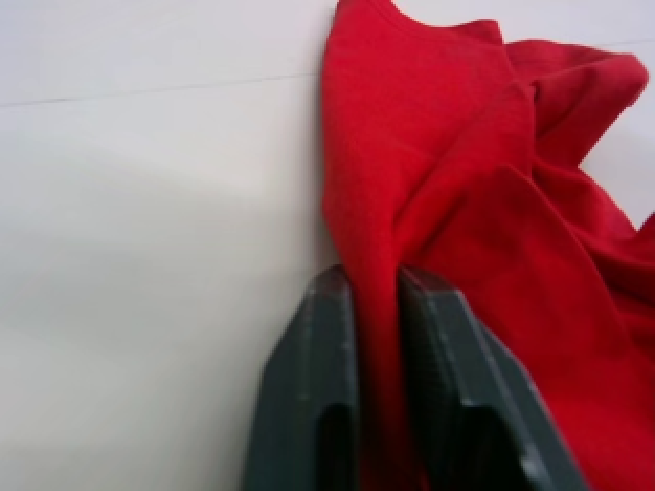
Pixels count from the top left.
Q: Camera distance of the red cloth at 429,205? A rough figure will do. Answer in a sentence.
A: Looking through the camera, the red cloth at 429,205 is about 0.11 meters away.
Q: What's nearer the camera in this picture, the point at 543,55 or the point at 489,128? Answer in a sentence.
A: Of the point at 489,128 and the point at 543,55, the one nearer the lens is the point at 489,128.
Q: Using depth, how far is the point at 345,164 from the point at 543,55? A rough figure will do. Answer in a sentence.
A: The point at 345,164 and the point at 543,55 are 0.14 meters apart.
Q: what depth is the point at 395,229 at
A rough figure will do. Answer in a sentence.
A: From the viewpoint of this photo, the point at 395,229 is 0.10 meters away.
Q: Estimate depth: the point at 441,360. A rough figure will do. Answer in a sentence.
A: Measured from the camera, the point at 441,360 is 0.06 meters away.
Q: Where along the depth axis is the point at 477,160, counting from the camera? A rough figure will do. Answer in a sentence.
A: The depth of the point at 477,160 is 0.12 meters.
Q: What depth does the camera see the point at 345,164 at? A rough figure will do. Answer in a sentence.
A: From the look of it, the point at 345,164 is 0.11 meters from the camera.
